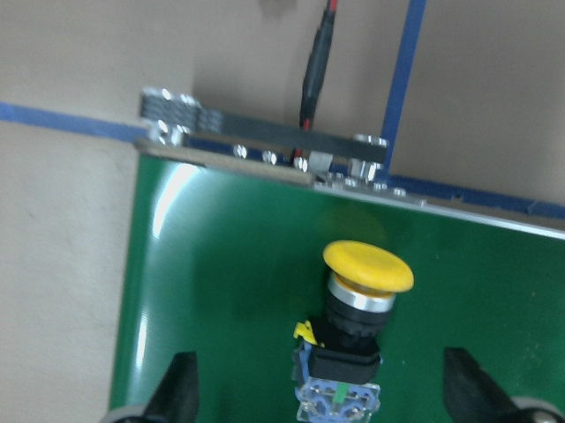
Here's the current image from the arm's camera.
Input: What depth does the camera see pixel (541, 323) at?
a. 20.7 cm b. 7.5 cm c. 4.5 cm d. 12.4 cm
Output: a.
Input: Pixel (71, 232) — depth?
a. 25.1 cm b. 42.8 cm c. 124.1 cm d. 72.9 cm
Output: a.
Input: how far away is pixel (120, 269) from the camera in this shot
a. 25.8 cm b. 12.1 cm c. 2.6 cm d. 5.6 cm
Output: a.
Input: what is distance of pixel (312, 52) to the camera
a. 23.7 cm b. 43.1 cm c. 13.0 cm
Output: a.
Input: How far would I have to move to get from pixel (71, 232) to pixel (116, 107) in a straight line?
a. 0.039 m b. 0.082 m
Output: b.
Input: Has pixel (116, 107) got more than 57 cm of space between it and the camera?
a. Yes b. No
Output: b.
